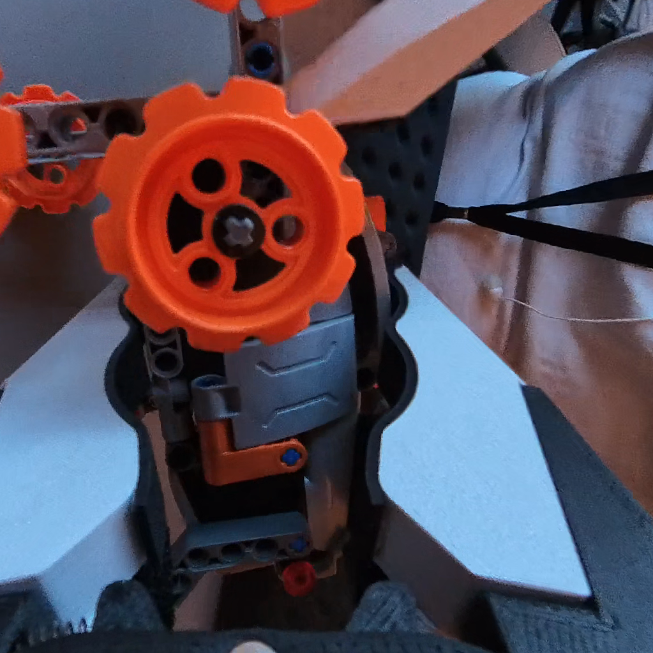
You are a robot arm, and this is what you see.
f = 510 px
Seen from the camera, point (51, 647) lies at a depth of 0.050 m.
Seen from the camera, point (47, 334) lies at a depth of 0.183 m.
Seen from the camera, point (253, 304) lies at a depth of 0.077 m.
